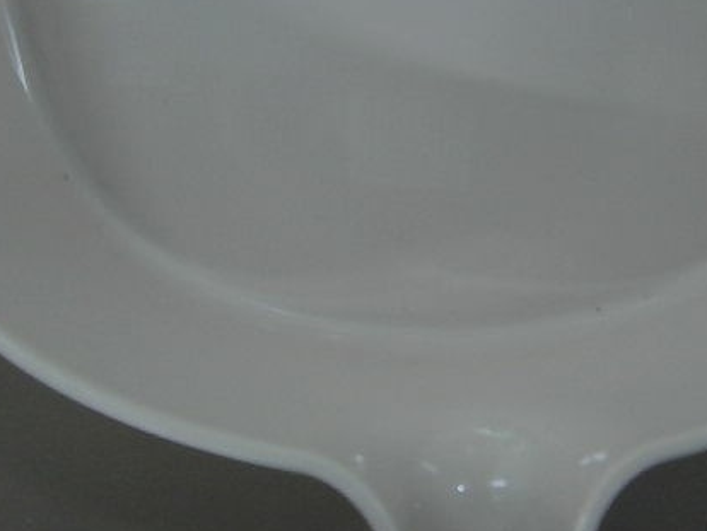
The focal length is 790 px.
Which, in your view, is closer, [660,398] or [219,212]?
[660,398]

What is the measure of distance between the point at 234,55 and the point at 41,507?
148mm

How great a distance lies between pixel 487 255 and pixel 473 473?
0.058 metres

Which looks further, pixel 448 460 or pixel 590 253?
pixel 590 253

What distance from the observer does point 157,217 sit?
0.606 feet

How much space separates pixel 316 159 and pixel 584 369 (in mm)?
76

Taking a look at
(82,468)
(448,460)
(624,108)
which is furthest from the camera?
(82,468)

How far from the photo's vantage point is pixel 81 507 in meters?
0.244

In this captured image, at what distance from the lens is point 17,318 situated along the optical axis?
0.467 feet

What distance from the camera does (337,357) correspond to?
0.167 meters

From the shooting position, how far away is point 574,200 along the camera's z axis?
178mm

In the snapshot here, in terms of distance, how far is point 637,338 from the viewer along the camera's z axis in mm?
162

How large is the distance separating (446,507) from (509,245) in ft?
0.220

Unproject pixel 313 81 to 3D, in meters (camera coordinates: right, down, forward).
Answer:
(-0.009, -0.043, 0.183)

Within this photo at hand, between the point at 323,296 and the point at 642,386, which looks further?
the point at 323,296

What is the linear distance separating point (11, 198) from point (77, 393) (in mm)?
53

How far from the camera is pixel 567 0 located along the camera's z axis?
0.175 metres

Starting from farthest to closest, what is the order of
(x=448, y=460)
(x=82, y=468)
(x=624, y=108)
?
(x=82, y=468), (x=624, y=108), (x=448, y=460)

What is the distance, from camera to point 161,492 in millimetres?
243

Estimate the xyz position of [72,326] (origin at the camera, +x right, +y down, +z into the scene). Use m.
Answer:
(-0.050, 0.011, 0.148)

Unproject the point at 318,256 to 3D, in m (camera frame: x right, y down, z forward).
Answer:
(-0.008, -0.002, 0.183)

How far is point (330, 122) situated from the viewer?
18.3 cm
